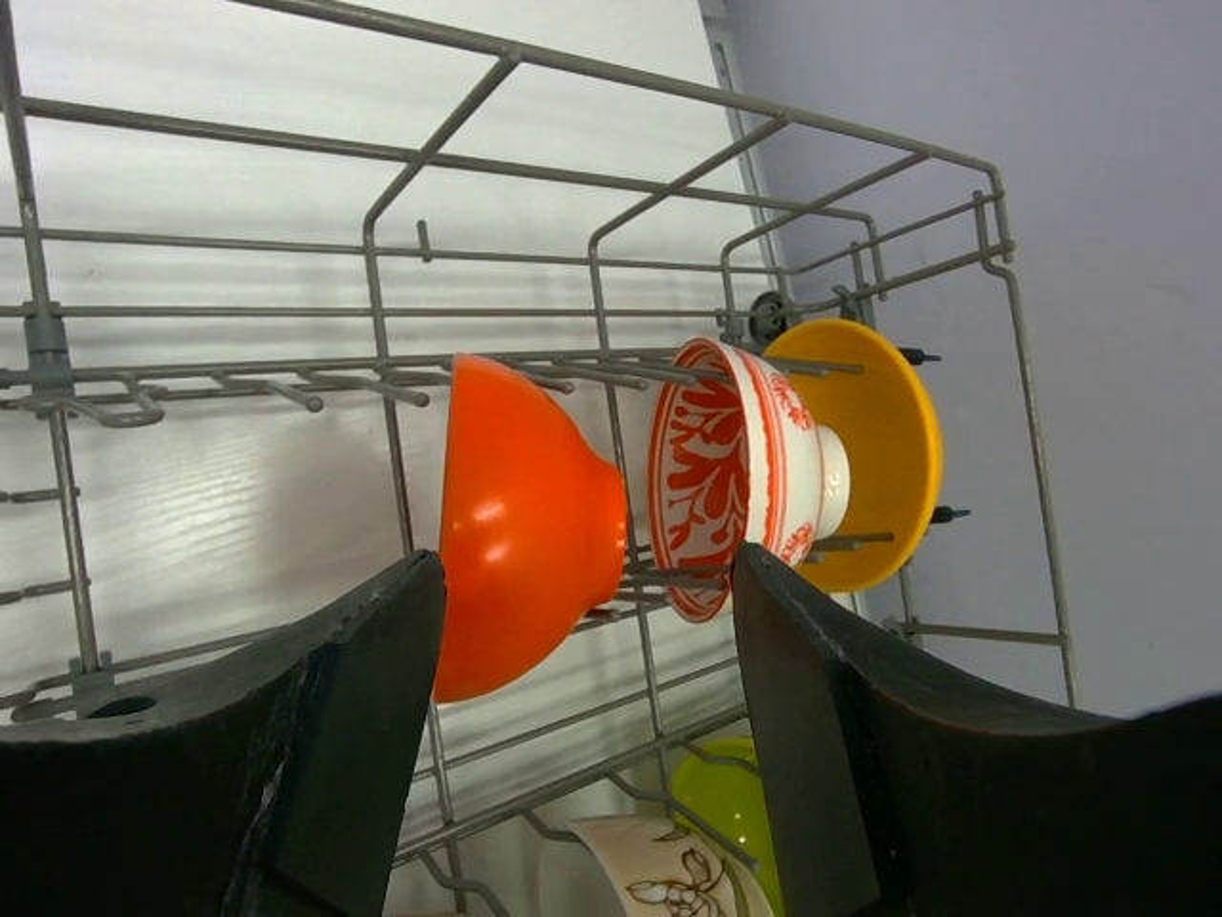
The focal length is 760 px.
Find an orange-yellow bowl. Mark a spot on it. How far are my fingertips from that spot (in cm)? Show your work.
Where the fingertips would meet: pixel (588, 561), depth ≈ 14.9 cm
Orange-yellow bowl: pixel (879, 449), depth ≈ 32.2 cm
Forward = object depth - fingertip depth = 32.2 - 14.9 = 17.3 cm
Right of the fingertips ≈ 11.8 cm
Down from the fingertips ≈ -2.5 cm
Total distance = sqrt(forward^2 + right^2 + down^2) = sqrt(17.3^2 + 11.8^2 + (-2.5)^2) = 21.1 cm
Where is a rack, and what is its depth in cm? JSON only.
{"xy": [506, 58], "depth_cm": 19.7}
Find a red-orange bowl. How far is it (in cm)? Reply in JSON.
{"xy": [526, 545], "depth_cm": 21.0}
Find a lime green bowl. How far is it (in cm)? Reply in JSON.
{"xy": [736, 791], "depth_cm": 34.4}
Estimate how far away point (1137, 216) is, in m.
0.376
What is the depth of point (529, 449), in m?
0.216
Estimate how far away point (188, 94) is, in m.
0.292
